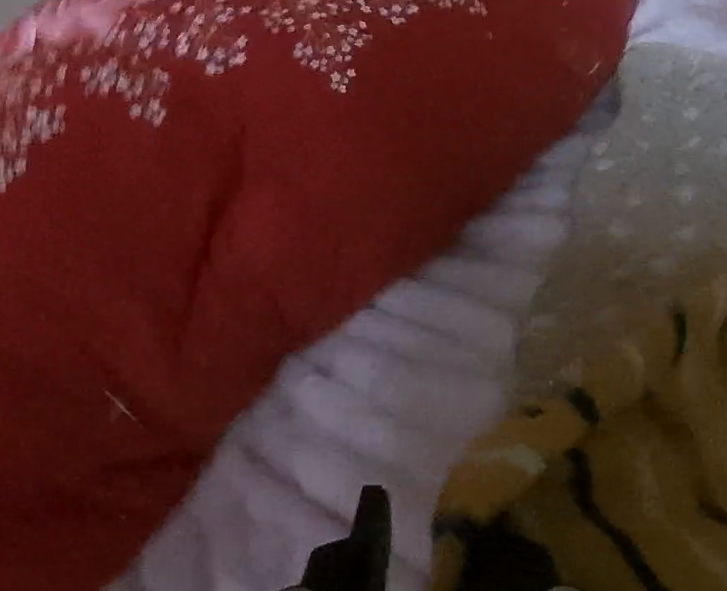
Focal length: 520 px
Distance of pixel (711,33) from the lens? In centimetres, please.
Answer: 44.1 centimetres
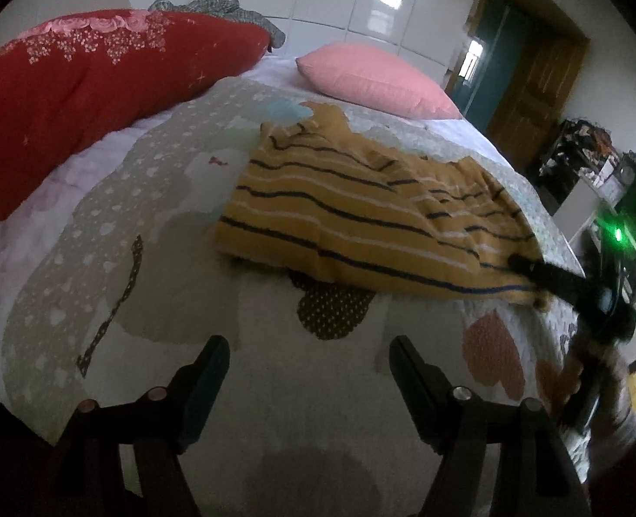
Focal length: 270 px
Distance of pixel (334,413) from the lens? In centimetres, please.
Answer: 14.6 centimetres
